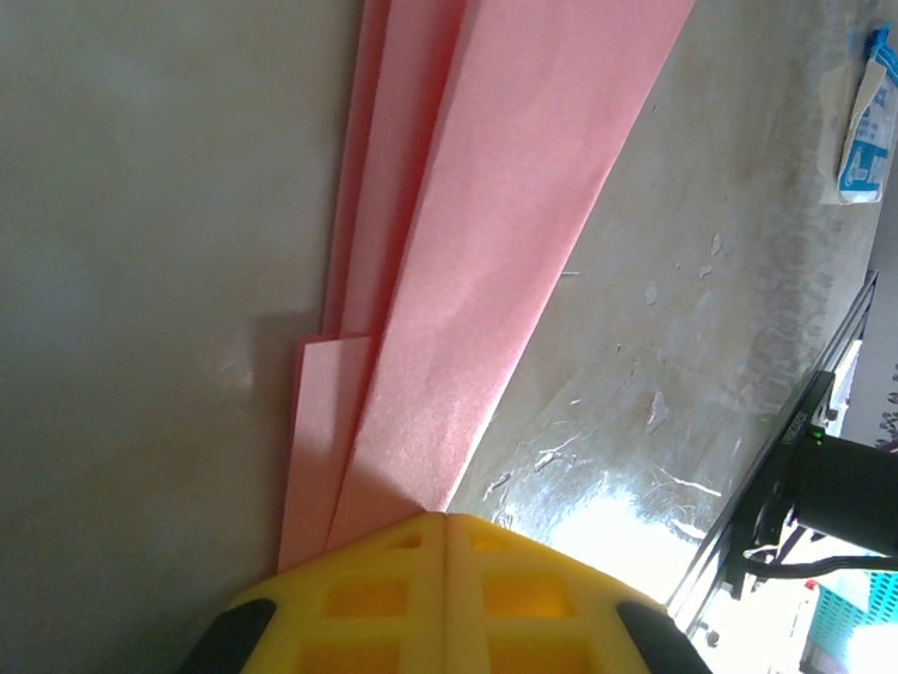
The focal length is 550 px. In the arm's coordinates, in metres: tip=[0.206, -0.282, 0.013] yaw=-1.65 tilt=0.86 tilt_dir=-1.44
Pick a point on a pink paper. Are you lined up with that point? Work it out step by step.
Pink paper: at (550, 83)
Where the gripper would land if lowered straight down: (429, 534)
Offset right in the image ~ 0.017 m
Offset up in the image ~ 0.073 m
Image right, in the arm's axes = (cos(yaw), sin(yaw)) = (cos(-1.65), sin(-1.65)) = (-0.079, -0.997)
Image up, in the arm's axes = (-sin(yaw), cos(yaw)) = (0.997, -0.079)
Move = offset right * image right + offset up * image up = 0.017 * (-0.079, -0.997) + 0.073 * (0.997, -0.079) = (0.071, -0.023) m
New position = tip + move = (0.206, -0.282) + (0.071, -0.023) = (0.277, -0.305) m
Distance to move = sqrt(0.071**2 + (-0.023)**2) = 0.075 m
Lined up (within 0.02 m)? 0.075 >= 0.02, so no
